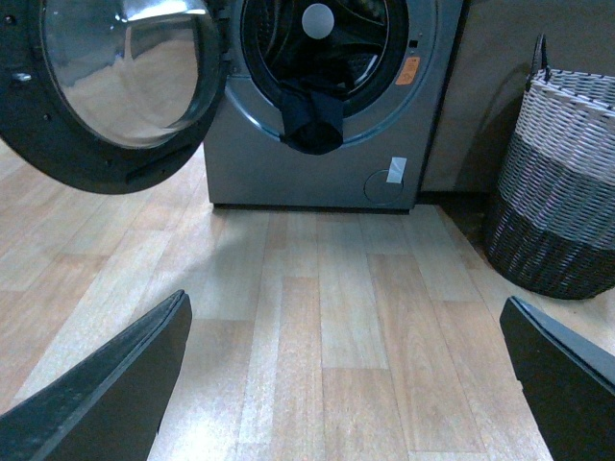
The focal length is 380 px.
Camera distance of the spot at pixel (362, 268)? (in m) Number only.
0.977
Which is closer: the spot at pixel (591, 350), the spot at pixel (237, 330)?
spot at pixel (591, 350)
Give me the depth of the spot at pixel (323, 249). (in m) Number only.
1.030
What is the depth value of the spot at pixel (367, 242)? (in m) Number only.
1.070
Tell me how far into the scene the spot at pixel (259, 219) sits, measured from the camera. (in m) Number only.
1.127
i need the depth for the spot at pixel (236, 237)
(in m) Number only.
1.047
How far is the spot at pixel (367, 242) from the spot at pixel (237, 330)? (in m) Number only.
0.458
